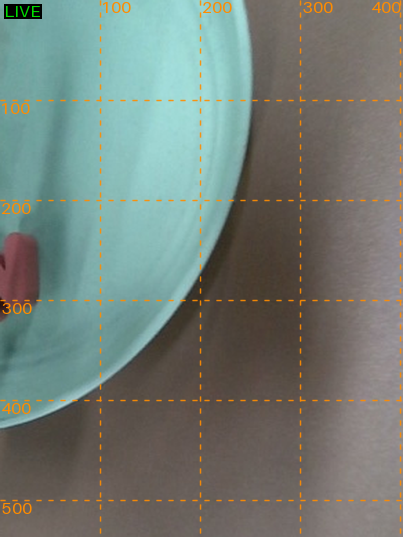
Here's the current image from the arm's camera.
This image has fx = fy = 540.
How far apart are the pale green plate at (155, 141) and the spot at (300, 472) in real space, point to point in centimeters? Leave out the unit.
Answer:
11.3
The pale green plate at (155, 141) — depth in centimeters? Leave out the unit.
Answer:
17.6
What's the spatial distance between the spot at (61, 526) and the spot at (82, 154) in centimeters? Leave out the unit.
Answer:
12.9
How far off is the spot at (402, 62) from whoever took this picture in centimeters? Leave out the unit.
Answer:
16.4
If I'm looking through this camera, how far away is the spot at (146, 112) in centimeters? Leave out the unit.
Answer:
17.8
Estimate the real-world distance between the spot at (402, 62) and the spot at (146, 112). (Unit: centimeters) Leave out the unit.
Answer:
7.8
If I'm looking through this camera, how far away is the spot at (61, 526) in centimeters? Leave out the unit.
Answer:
17.6
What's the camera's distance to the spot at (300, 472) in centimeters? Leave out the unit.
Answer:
15.8
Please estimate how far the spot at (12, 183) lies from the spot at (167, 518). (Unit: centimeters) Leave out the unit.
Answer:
12.7
